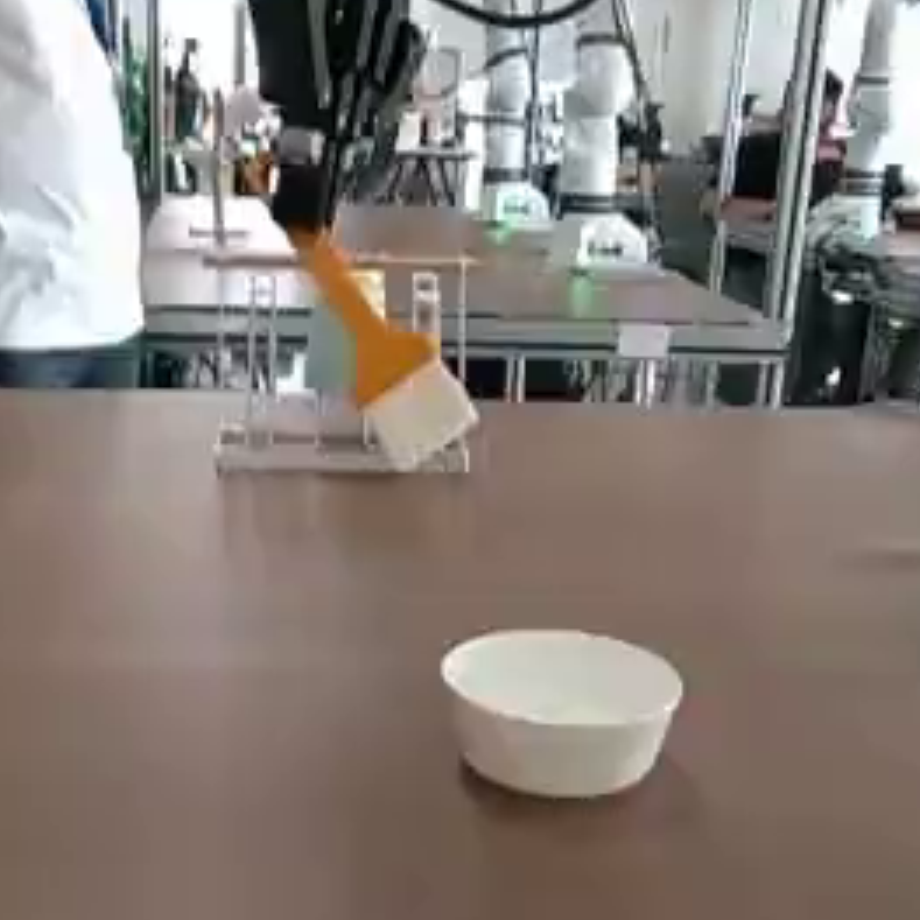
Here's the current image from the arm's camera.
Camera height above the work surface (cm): 30.7
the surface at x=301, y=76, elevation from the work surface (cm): 31.7
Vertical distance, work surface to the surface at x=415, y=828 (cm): 0.0
